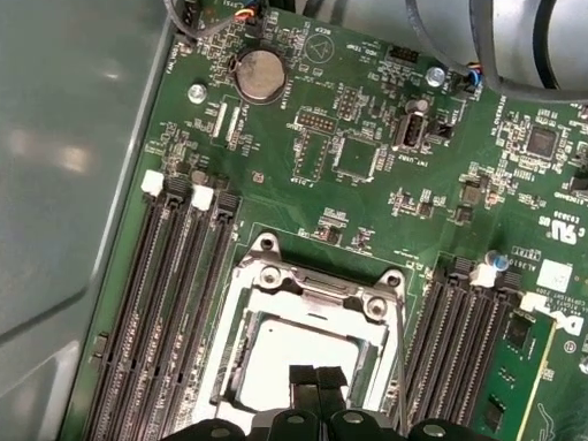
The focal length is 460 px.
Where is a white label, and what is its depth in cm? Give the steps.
Location: (554, 276)
Endpoints: (540, 272), (569, 280)
Size in pixels = sqrt((569 - 540)**2 + (280 - 272)**2) = 30 px
True size ~ 1.3 cm
Distance from the camera = focal length * true size / size in pixels = 460 * 1.3 / 30 = 19.9 cm
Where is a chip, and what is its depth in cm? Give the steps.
Location: (543, 139)
Endpoints: (538, 155), (546, 128)
Size in pixels = sqrt((546 - 538)**2 + (155 - 128)**2) = 28 px
True size ~ 1.2 cm
Distance from the camera = focal length * true size / size in pixels = 460 * 1.2 / 28 = 19.7 cm
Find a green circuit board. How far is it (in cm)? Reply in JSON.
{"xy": [357, 203], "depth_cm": 19.3}
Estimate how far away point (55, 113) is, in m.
0.124
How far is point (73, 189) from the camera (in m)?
0.148
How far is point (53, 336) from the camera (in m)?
0.163
